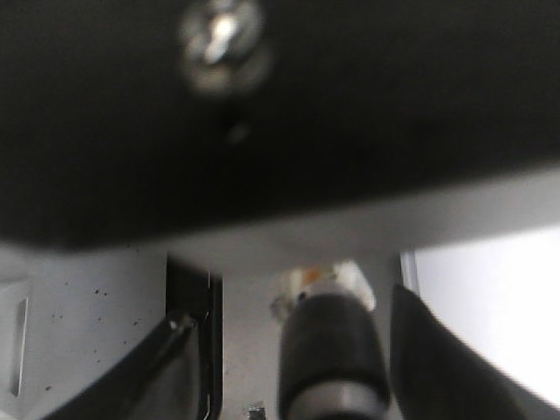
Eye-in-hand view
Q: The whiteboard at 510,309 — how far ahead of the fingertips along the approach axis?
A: 23.6 cm.
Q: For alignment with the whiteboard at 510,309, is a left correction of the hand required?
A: No.
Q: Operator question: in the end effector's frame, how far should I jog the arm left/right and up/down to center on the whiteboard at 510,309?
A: Right 16.8 cm, then down 13.7 cm.
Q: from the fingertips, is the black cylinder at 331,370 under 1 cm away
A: No.
